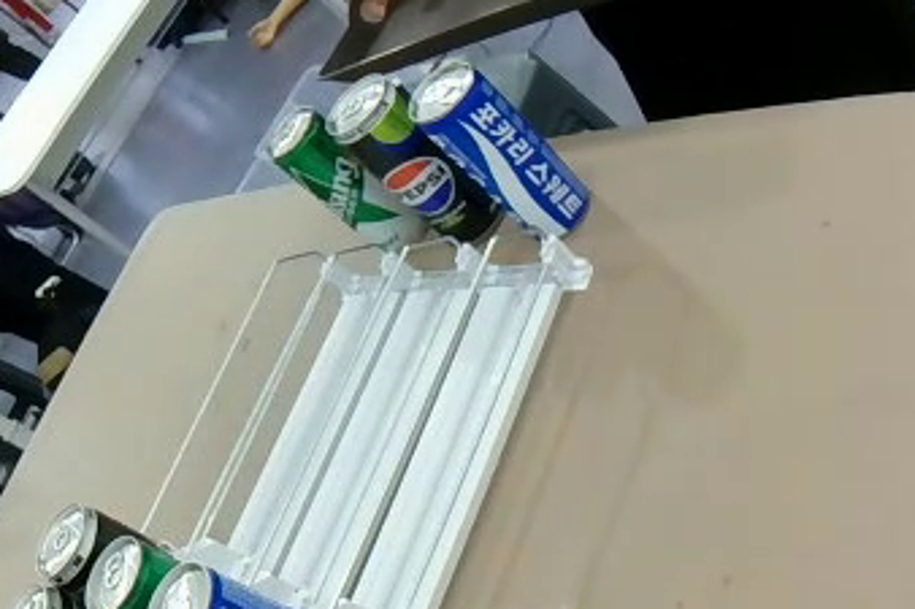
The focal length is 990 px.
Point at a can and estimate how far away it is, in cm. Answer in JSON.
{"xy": [464, 109], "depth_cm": 57.9}
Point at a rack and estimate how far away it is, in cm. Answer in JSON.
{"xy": [361, 461], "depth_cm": 66.5}
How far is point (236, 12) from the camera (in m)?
4.24
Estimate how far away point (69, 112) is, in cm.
200.2
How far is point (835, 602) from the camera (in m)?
0.39
